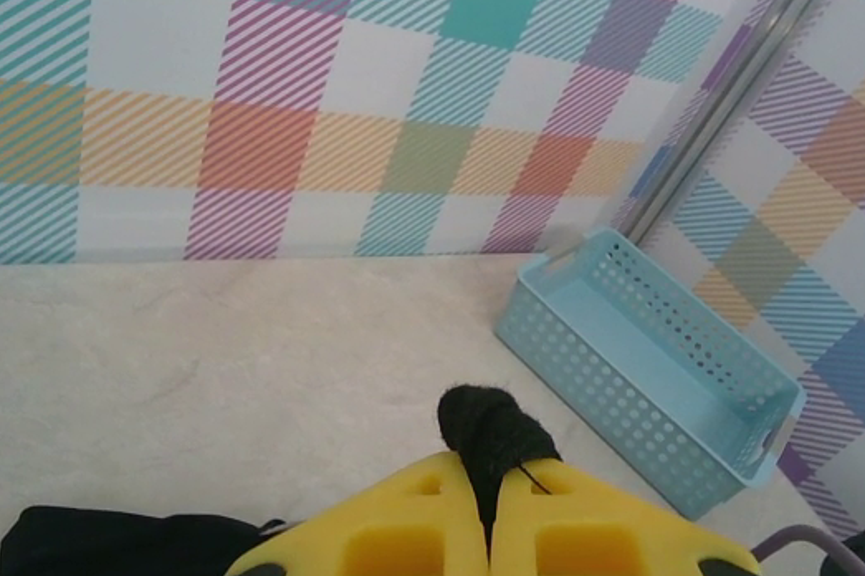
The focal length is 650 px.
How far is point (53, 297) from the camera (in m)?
0.510
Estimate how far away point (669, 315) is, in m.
0.776
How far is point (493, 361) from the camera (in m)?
0.661
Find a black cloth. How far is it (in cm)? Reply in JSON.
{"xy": [83, 575], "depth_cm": 37.2}
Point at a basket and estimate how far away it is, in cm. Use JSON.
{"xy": [667, 383], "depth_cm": 74.5}
